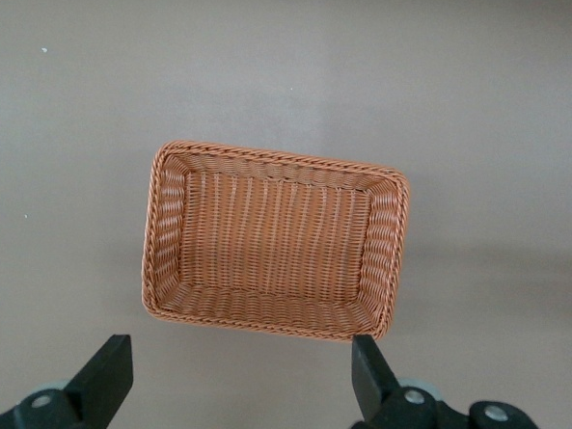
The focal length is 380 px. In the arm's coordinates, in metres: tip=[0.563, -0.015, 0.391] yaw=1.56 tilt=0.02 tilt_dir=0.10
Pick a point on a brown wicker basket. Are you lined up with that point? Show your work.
Brown wicker basket: at (270, 241)
Going straight down, the gripper lands at: (259, 214)
Gap right in the picture ≈ 0.015 m
Gap up in the picture ≈ -0.040 m
Picture right, in the arm's axes = (cos(yaw), sin(yaw)) = (cos(1.56), sin(1.56)) = (0.011, 1.000)
Picture up, in the arm's axes = (-sin(yaw), cos(yaw)) = (-1.000, 0.011)
Move = gap right × picture right + gap up × picture up = 0.015 × (0.011, 1.000) + (-0.040) × (-1.000, 0.011) = (0.040, 0.015) m
Target = tip + move = (0.563, -0.015) + (0.040, 0.015) = (0.603, 0.000) m
Distance to move = √(0.040² + 0.015²) = 0.043 m
Lined up (within 0.02 m)? 0.043 ≥ 0.02, so no
